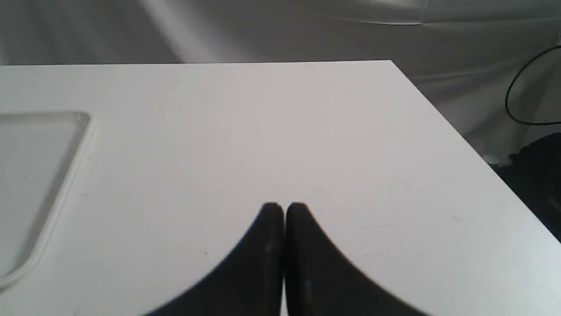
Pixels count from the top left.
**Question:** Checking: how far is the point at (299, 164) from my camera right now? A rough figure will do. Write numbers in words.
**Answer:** Forty-five centimetres.

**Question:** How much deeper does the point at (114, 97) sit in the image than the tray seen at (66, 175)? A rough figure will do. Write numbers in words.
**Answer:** Fifteen centimetres.

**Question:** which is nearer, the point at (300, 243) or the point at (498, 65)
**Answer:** The point at (300, 243).

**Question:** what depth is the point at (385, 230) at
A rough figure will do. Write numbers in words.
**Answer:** Thirty-seven centimetres.

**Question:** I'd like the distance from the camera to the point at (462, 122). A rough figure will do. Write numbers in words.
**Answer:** One hundred forty-five centimetres.

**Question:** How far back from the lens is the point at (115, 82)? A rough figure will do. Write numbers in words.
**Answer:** Fifty-nine centimetres.

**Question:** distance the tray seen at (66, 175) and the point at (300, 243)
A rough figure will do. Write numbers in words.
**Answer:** Thirty-eight centimetres.

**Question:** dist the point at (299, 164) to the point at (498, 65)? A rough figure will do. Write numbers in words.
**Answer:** One hundred seventeen centimetres.

